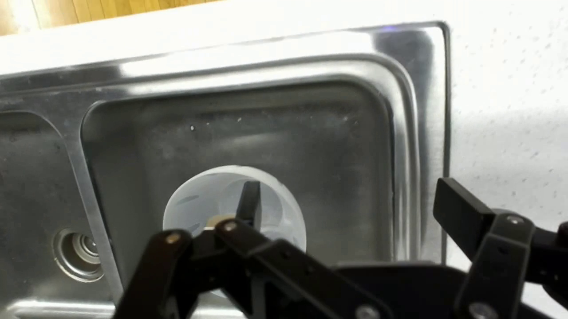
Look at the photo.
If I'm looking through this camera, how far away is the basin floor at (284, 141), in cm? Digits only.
46.9
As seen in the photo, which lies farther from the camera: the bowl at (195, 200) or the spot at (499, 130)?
spot at (499, 130)
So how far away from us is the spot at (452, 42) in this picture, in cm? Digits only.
28.3
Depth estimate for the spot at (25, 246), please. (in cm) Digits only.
62.5
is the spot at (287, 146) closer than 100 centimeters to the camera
Yes
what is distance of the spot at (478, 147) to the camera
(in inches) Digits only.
12.0
